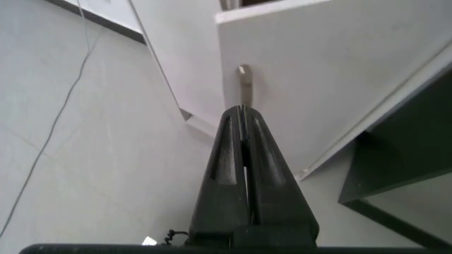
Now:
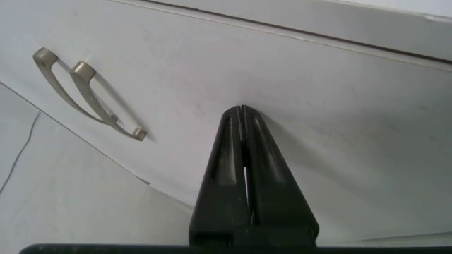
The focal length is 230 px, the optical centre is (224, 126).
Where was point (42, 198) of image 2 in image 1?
[94, 124]
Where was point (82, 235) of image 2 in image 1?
[128, 156]
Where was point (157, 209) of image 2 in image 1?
[191, 141]
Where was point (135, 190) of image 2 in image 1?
[173, 125]
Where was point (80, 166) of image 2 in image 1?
[127, 101]
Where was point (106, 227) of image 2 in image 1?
[149, 151]
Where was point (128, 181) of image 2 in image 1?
[169, 117]
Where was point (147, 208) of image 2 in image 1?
[184, 140]
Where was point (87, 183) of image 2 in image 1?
[133, 115]
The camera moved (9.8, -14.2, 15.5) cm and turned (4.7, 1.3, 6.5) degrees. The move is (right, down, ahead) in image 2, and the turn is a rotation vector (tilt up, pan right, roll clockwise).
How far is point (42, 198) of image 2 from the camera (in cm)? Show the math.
Same point in image 1: (94, 124)
Lens distortion: small
Without the rotation = (94, 124) rotated by (-4.7, -1.3, -6.5) degrees = (88, 158)
Parallax in x = 88 - 42 = 46 px
Pixels from centre = 88 - 224 = -136 px
Depth = (focal length × move right - pixels from centre × move ahead) / parallax = (230 × 9.8 - (-136) × 15.5) / 46 = (2254 - (-2108)) / 46 = 4362 / 46 = 94.8 cm
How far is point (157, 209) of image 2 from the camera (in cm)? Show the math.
Same point in image 1: (191, 141)
Lens distortion: small
Without the rotation = (191, 141) rotated by (-4.7, -1.3, -6.5) degrees = (188, 164)
Parallax in y = 164 - 209 = -45 px
Pixels from centre = 164 - 126 = 38 px
Depth = (focal length × move down - pixels from centre × move ahead) / parallax = (230 × (-14.2) - 38 × 15.5) / (-45) = (-3266 - 589) / (-45) = -3855 / (-45) = 85.7 cm
